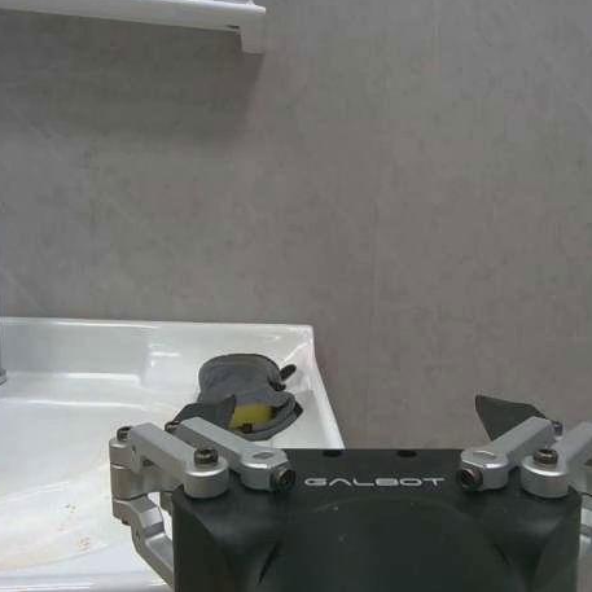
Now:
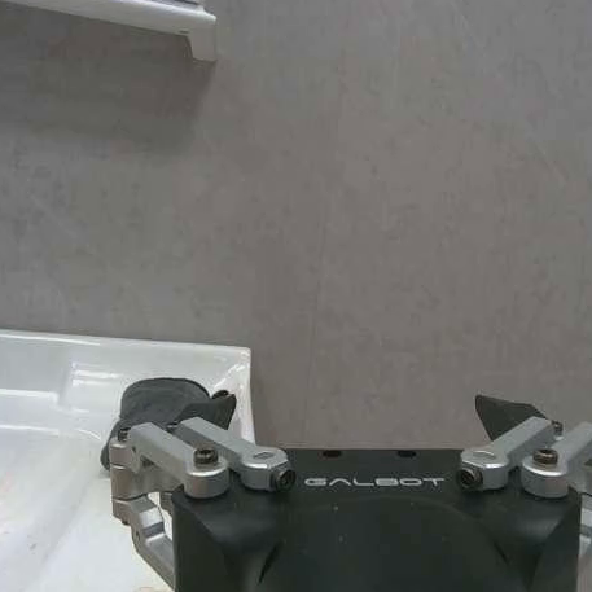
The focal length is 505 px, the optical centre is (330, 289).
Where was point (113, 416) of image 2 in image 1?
[192, 391]
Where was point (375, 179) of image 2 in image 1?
[422, 155]
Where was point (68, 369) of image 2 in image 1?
[145, 352]
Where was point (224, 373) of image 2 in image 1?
[291, 349]
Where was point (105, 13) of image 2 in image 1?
[163, 15]
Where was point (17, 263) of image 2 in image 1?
[93, 257]
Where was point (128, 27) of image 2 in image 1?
[181, 28]
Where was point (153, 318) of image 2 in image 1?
[219, 301]
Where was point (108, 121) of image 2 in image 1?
[167, 118]
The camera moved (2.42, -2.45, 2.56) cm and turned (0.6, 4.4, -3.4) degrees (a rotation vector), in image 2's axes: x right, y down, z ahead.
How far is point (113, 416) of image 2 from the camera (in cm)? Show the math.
In image 1: (192, 391)
Lens distortion: small
Corrected for the turn = (192, 391) rotated by (-0.6, -4.4, 3.4) degrees = (143, 389)
Shift in x = 143 − 113 = 30 px
Pixels from centre = 143 − 330 = -187 px
Depth = (focal length × move right − pixels from centre × move ahead) ÷ shift = (505 × 2.42 − (-187) × 2.56) ÷ 30 = (1222.1 − (-478.72)) ÷ 30 = 1700.82 ÷ 30 = 56.7 cm
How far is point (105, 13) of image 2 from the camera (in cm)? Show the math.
In image 1: (163, 15)
Lens distortion: small
Corrected for the turn = (163, 15) rotated by (-0.6, -4.4, 3.4) degrees = (137, 4)
Shift in x = 137 − 105 = 32 px
Pixels from centre = 137 − 330 = -193 px
Depth = (focal length × move right − pixels from centre × move ahead) ÷ shift = (505 × 2.42 − (-193) × 2.56) ÷ 32 = (1222.1 − (-494.08)) ÷ 32 = 1716.18 ÷ 32 = 53.6 cm
